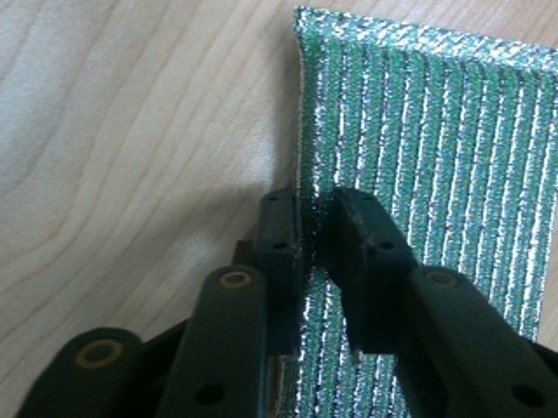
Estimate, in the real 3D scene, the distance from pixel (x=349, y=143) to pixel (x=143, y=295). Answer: 0.070 m.
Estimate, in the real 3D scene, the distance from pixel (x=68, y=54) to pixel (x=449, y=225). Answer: 0.113 m.
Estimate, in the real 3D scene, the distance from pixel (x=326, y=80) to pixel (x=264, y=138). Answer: 0.026 m.
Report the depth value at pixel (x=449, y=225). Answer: 0.111 m.
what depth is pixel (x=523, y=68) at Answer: 0.111 m.
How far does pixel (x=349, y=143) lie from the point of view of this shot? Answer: 0.098 m.
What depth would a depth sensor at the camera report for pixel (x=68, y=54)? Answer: 0.094 m.
